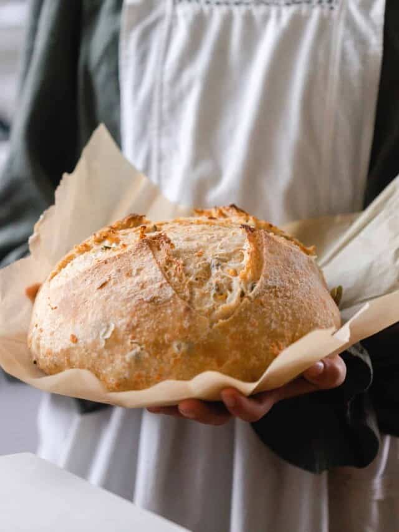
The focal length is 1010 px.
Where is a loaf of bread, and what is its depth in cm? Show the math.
Location: (177, 300)
Endpoints: (33, 320), (325, 282)
Size in the image = sqrt((325 - 33)^2 + (320 - 282)^2) = 294 px
Actual size ≈ 21.5 cm
Depth = focal length * actual size / size in the image = 1010 * 21.5 / 294 = 73.9 cm
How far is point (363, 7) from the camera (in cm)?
93.1
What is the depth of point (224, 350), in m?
0.71
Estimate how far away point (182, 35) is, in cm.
98.2
